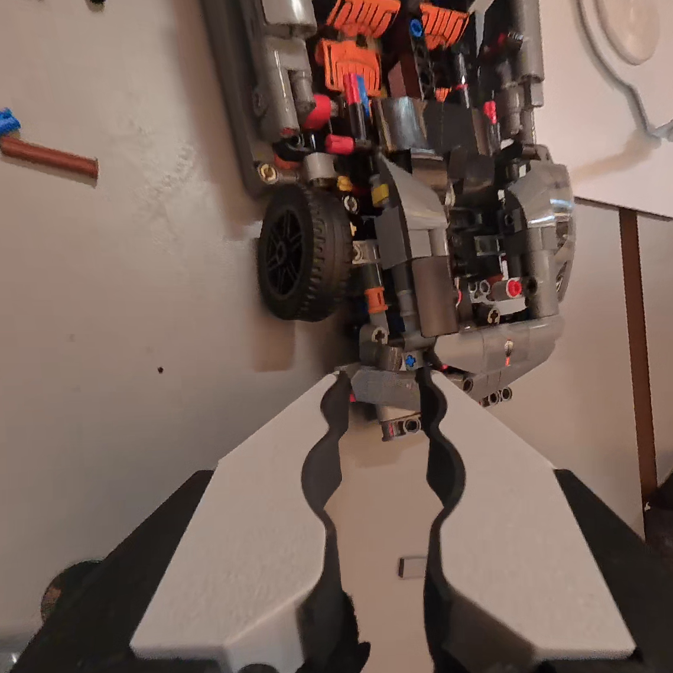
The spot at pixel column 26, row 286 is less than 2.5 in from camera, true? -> No
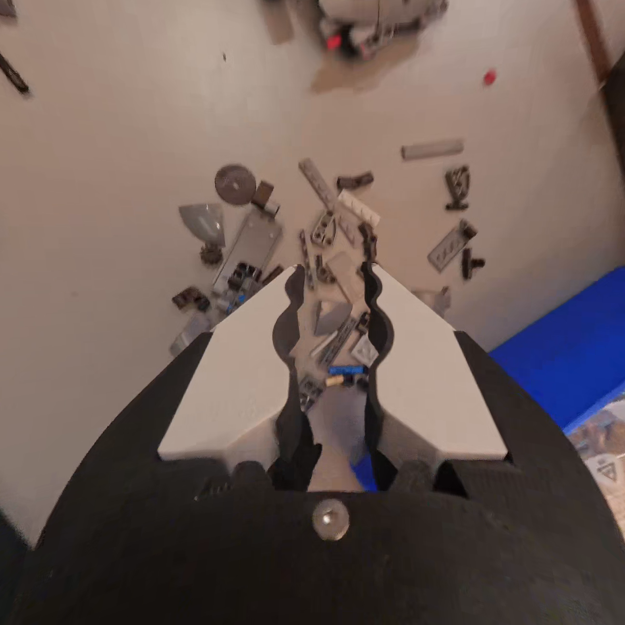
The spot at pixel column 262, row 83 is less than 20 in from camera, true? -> Yes
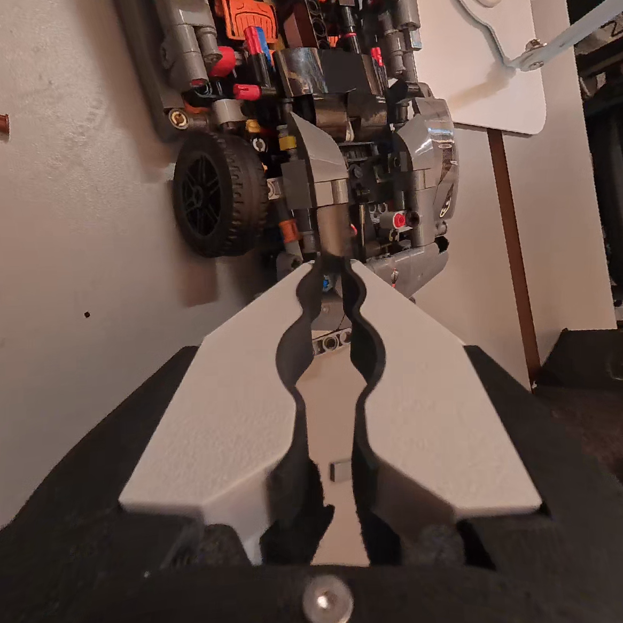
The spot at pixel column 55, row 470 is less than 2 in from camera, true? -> No
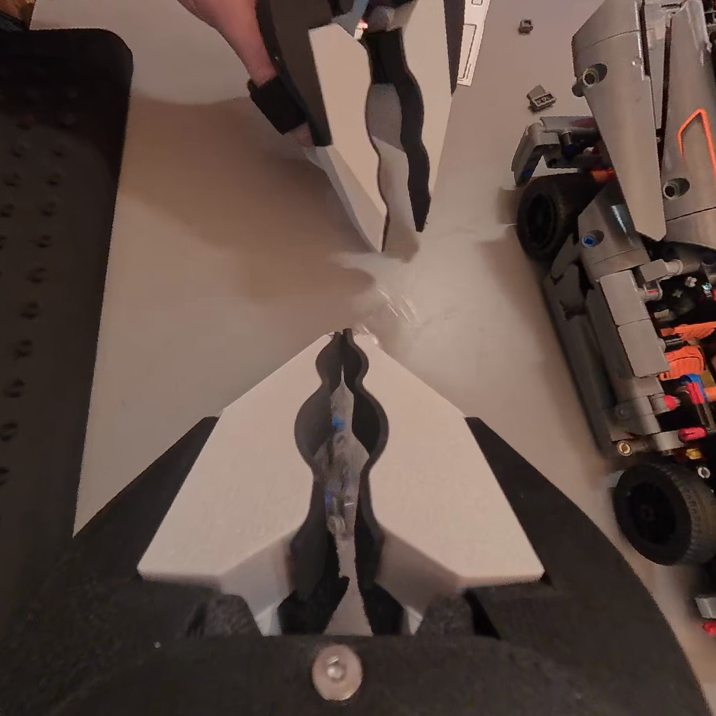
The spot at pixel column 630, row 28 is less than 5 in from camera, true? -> No
